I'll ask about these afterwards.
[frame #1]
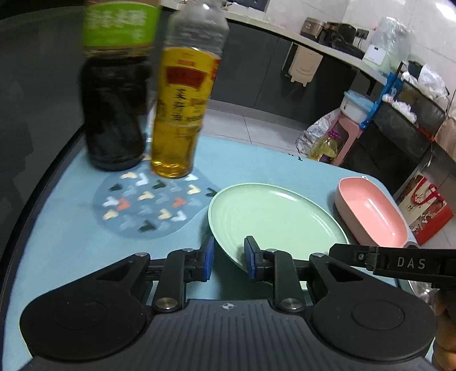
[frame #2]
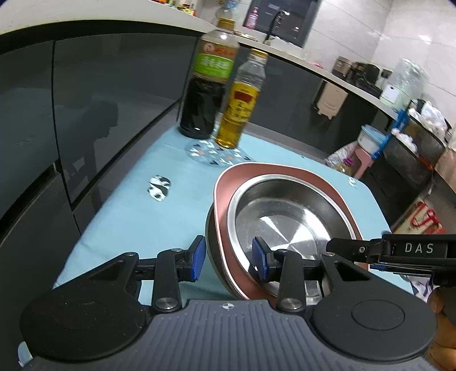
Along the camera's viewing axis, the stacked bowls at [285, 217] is 203 millimeters out.
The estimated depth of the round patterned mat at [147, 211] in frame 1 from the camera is 202 millimeters.
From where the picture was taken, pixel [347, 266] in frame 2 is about 79 millimeters away.
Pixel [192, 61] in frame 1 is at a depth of 153 millimeters.
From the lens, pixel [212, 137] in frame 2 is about 469 millimeters away.
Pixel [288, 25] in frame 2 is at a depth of 1599 millimeters.
